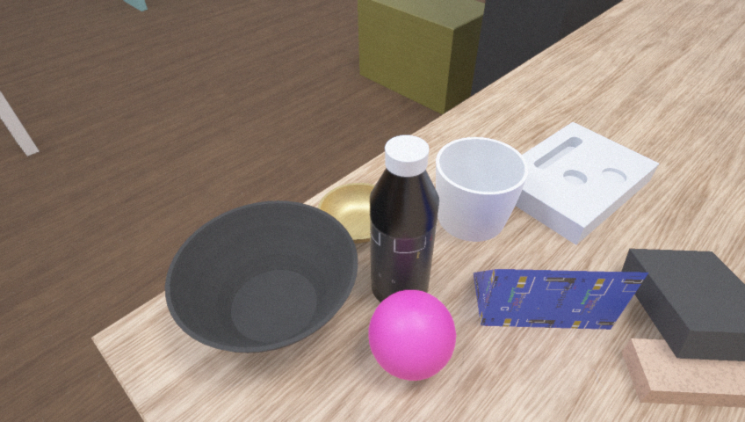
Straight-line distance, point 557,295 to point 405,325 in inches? 5.0
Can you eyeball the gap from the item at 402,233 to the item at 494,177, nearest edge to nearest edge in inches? 1.9
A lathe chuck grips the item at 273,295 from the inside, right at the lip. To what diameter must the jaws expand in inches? 5.7
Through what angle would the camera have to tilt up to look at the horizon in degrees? 45
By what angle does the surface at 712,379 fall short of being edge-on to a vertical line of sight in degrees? 90
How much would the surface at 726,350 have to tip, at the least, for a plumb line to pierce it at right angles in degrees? 76
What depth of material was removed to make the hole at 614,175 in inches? 0.2
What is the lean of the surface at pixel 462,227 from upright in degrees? 8
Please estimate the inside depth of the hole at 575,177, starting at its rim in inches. 0.3
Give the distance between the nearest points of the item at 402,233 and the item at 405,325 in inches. 0.4
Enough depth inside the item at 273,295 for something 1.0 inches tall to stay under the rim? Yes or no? yes
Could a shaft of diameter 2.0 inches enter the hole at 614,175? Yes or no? no
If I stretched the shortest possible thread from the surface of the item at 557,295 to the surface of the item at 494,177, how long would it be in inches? 1.5
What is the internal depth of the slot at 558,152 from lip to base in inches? 0.6
